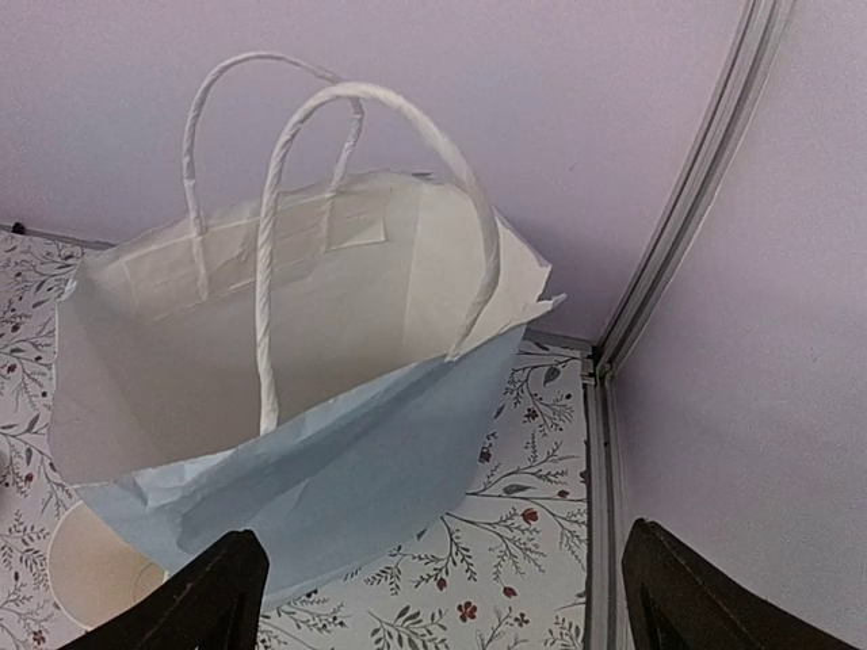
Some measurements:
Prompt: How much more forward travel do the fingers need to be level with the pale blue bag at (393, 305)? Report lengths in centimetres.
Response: Looks like 24.0 centimetres.

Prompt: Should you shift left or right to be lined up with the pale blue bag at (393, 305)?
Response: For the pale blue bag at (393, 305), it's left.

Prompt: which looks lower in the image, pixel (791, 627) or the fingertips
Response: Pixel (791, 627) is lower in the image.

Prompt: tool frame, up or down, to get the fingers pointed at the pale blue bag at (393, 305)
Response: Go down.

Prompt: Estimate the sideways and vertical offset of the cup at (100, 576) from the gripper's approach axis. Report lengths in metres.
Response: You'd move 0.224 metres left and 0.159 metres down.

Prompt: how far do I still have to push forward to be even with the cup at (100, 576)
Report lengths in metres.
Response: Around 0.064 metres forward.

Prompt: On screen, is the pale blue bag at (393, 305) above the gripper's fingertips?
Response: Yes.

